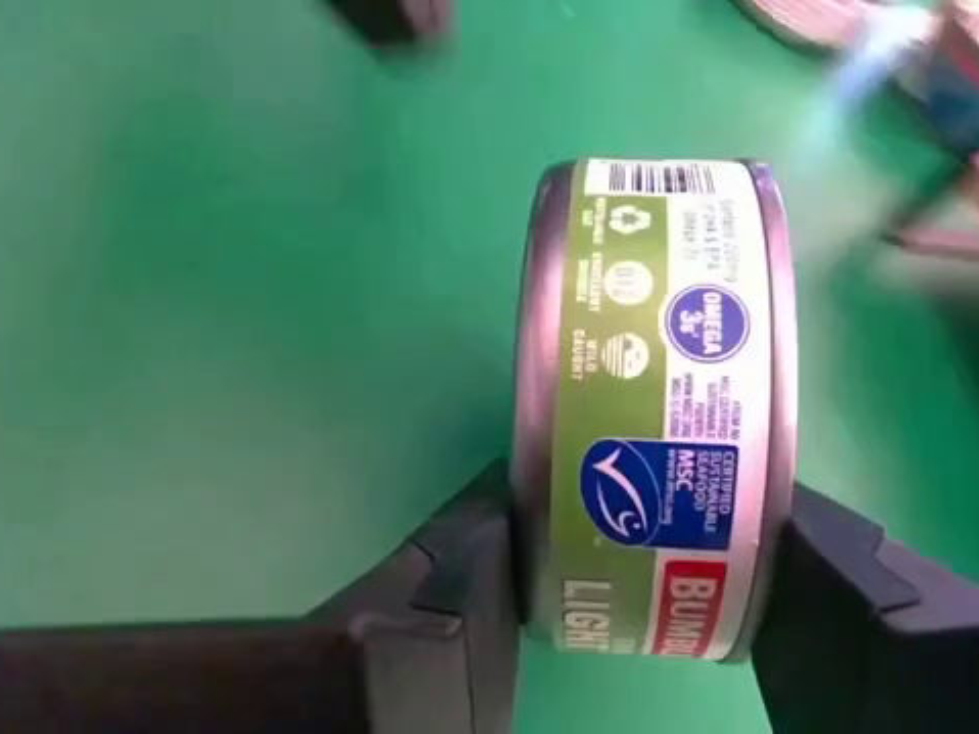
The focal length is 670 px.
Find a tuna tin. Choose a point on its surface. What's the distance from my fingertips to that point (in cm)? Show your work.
Where the fingertips would meet: at (634, 482), depth ≈ 10.9 cm
Tuna tin: at (661, 399), depth ≈ 8.0 cm
Forward = object depth − fingertip depth = 8.0 − 10.9 = -2.9 cm
Right of the fingertips ≈ 0.0 cm
Down from the fingertips ≈ -1.5 cm
Total distance = √(forward² + right² + down²) = √((-2.9)² + 0.0² + (-1.5)²) = 3.3 cm
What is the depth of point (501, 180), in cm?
20.3
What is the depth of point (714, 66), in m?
0.283
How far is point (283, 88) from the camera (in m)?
0.189
